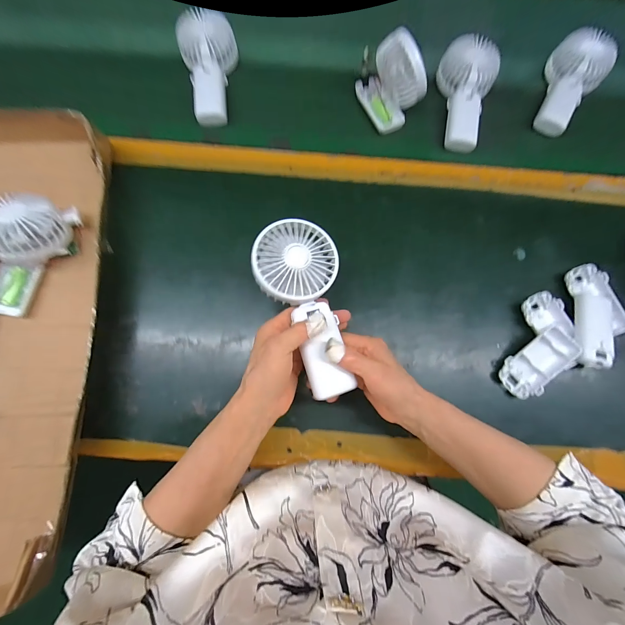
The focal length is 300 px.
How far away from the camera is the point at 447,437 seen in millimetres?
281

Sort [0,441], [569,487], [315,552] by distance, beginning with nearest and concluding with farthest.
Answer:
[315,552]
[569,487]
[0,441]

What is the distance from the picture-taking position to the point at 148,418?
35.5 centimetres

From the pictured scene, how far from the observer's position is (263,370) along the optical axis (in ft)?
0.839

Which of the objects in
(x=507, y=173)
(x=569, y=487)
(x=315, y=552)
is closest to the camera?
(x=315, y=552)

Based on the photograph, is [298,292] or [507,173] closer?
[298,292]

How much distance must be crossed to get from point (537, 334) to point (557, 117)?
360mm

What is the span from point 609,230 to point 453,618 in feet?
1.790

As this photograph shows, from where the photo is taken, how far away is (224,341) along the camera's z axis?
38.0 centimetres

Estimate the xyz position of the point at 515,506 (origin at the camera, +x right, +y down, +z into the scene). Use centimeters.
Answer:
(19.1, 18.3, 27.9)

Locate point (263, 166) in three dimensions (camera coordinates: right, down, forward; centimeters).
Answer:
(-7.2, -21.1, 43.0)

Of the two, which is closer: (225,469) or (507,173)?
(225,469)

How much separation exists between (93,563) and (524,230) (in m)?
0.620

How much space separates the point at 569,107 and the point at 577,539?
1.950 feet

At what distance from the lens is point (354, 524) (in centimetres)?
24.8

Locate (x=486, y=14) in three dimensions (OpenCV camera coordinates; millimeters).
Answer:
(336, -574, 571)

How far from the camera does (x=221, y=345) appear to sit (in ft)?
1.241

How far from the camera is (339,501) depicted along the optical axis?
266mm

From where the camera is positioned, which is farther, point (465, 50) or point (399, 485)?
point (465, 50)

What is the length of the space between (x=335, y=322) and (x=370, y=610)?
21.3 centimetres

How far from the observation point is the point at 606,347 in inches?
14.43

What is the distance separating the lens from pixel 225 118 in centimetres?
45.7

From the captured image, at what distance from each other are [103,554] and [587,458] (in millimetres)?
531
